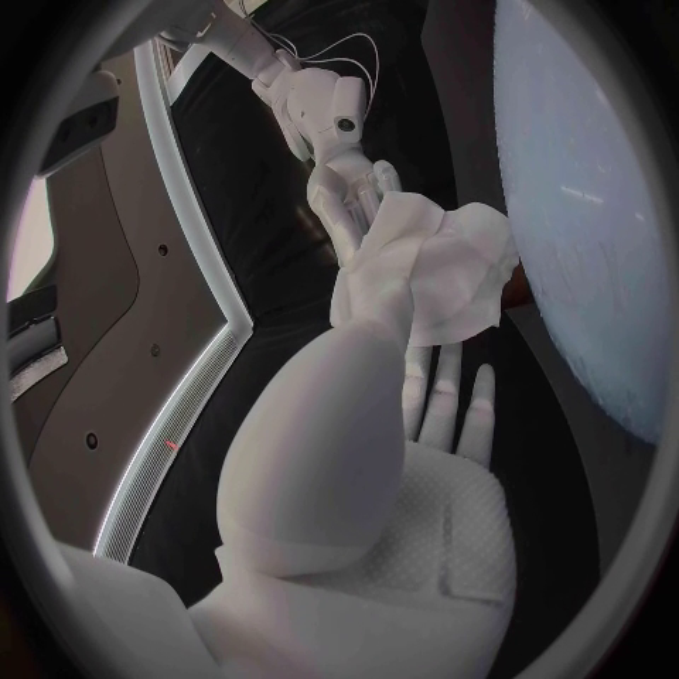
range to pixel [268, 343]	52.2 inches
pixel [296, 285] z-depth	53.3 inches
point-to-point distance pixel [211, 167]–pixel [227, 205]	10.6 inches
camera depth of pixel [317, 265]	48.7 inches
